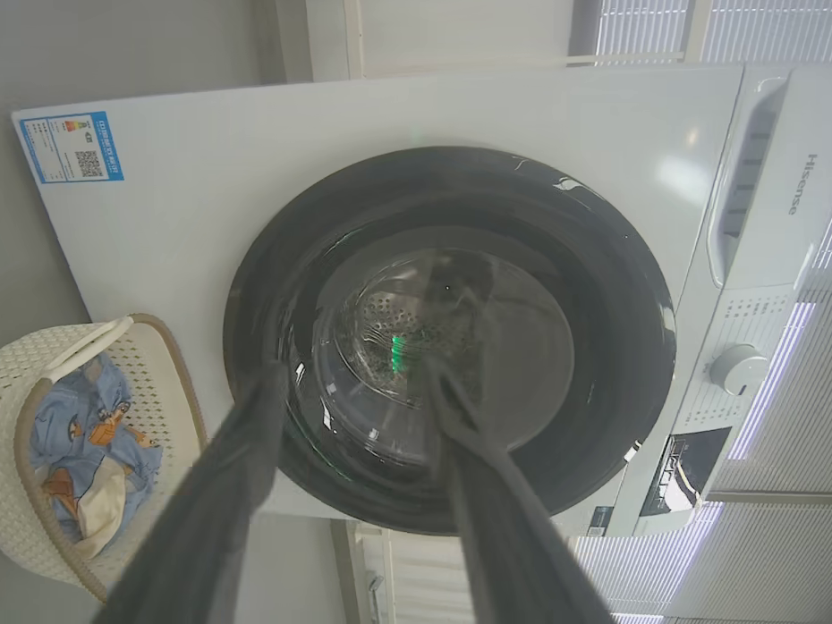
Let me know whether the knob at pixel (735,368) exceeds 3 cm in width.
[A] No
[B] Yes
B
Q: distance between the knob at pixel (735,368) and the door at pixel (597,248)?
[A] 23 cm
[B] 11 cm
A
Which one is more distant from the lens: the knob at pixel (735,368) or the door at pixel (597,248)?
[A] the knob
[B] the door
A
